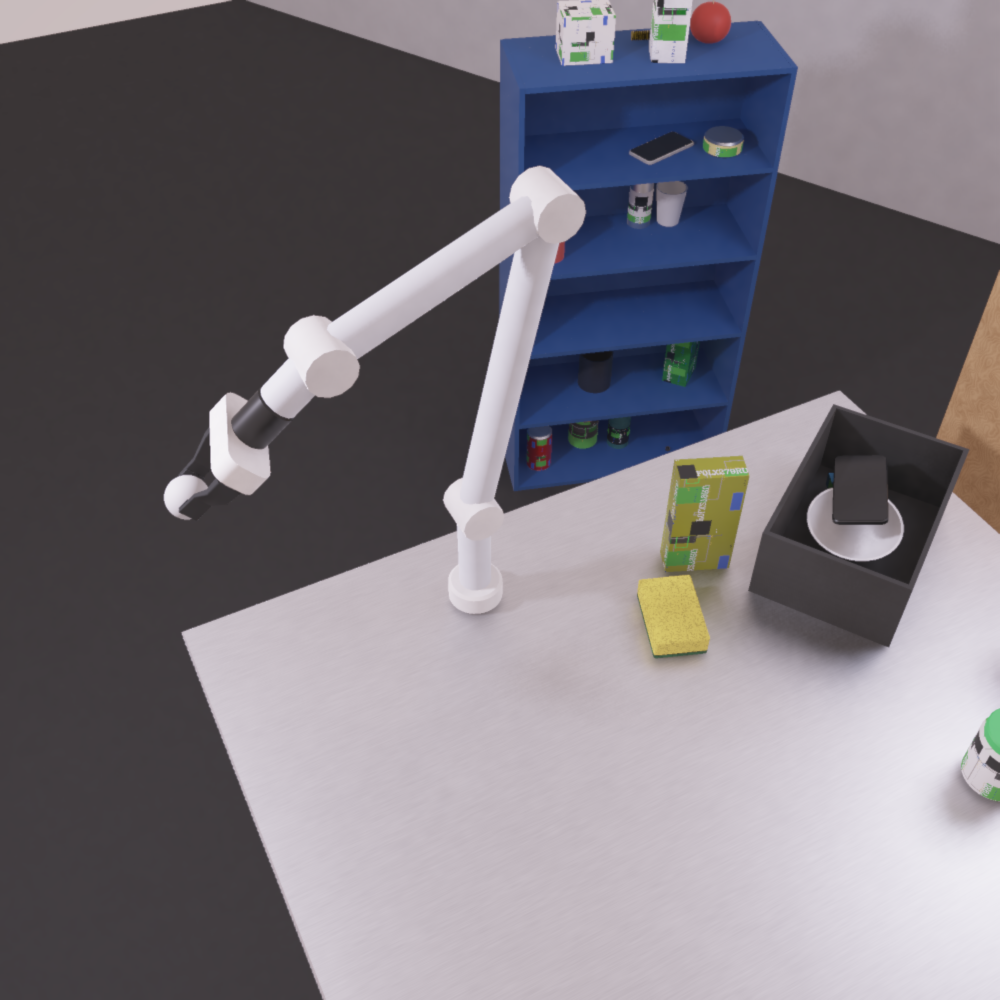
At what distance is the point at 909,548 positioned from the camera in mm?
1622

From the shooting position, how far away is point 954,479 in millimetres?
1555

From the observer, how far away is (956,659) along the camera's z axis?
1.488 metres

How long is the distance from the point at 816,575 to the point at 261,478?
0.758 metres

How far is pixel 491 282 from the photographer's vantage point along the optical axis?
3.645m

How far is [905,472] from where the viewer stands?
167.1 centimetres

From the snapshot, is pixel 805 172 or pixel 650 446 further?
pixel 805 172

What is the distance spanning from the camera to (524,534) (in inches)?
64.75

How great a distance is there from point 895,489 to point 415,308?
912 mm

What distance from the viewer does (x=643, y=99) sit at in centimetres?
248.7

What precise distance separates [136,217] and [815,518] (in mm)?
3065

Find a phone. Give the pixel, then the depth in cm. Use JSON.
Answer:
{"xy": [860, 490], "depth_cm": 157.6}

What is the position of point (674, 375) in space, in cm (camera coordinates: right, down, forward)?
(45.3, -32.3, 290.6)

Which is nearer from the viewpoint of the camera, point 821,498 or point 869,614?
point 869,614

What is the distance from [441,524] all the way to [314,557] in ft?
1.098

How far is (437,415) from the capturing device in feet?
10.461

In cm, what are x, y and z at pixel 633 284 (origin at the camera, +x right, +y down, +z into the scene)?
(33.9, -54.7, 284.2)

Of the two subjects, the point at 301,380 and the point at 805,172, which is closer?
the point at 301,380
